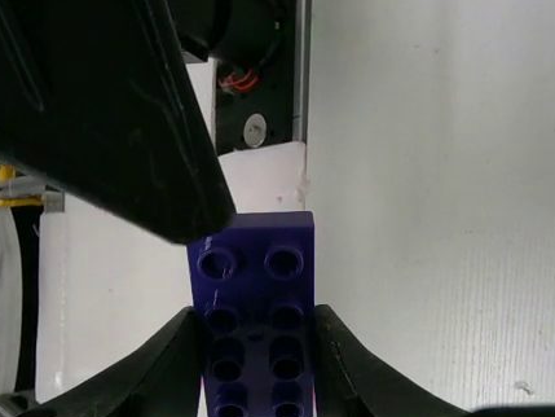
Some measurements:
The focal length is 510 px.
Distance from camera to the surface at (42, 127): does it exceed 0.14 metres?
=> No
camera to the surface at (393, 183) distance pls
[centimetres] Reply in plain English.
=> The distance from the camera to the surface at (393, 183) is 36.7 centimetres.
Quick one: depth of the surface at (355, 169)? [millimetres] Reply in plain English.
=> The range from the camera to the surface at (355, 169) is 393 millimetres.
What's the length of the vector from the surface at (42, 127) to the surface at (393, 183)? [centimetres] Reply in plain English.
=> A string stretched from the surface at (42, 127) to the surface at (393, 183) would measure 30.5 centimetres.
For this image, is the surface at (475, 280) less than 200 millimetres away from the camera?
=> No
